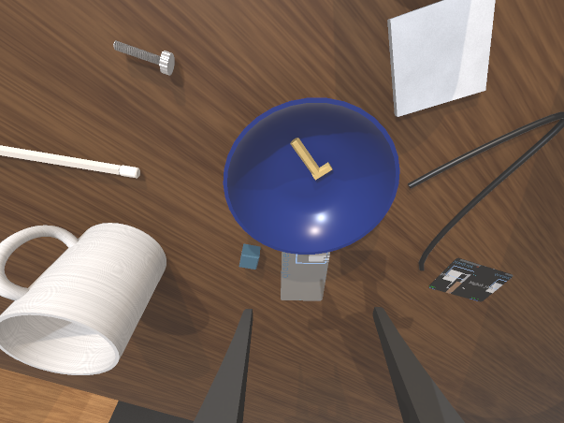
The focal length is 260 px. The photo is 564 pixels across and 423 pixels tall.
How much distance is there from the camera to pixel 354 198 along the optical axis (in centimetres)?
23.5

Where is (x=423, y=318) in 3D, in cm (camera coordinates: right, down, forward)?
(19.7, 14.9, 36.0)

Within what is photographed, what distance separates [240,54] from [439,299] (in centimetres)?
36.1

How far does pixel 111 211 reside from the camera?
10.27 inches

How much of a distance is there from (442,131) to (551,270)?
25.3 cm

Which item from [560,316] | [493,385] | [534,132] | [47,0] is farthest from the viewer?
[493,385]

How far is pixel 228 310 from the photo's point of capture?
0.349m

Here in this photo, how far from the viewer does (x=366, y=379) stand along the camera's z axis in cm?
45.9

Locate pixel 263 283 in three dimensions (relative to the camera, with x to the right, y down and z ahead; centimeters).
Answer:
(-2.3, 8.7, 31.9)

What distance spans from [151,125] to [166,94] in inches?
1.16

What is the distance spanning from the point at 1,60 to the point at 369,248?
34.7 centimetres

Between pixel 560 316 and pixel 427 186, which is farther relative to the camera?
pixel 560 316

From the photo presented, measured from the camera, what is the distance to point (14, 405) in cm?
136.2

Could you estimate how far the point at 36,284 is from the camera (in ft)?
0.678

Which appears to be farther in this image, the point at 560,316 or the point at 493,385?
the point at 493,385

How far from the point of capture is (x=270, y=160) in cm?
22.5

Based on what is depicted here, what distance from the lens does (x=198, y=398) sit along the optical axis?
1.632 ft
